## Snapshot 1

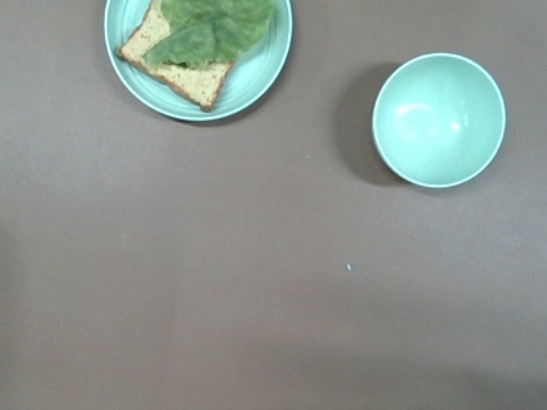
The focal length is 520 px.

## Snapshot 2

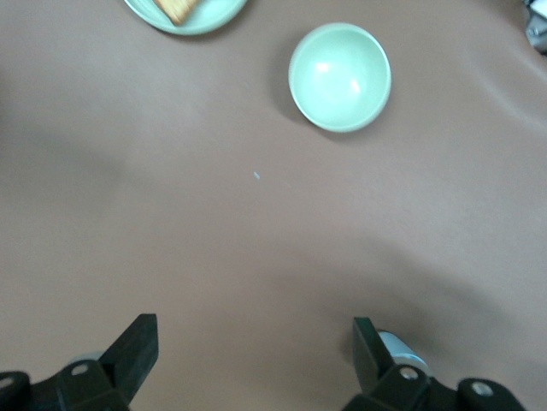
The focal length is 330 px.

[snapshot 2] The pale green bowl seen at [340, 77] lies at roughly 47.7 cm from the camera.
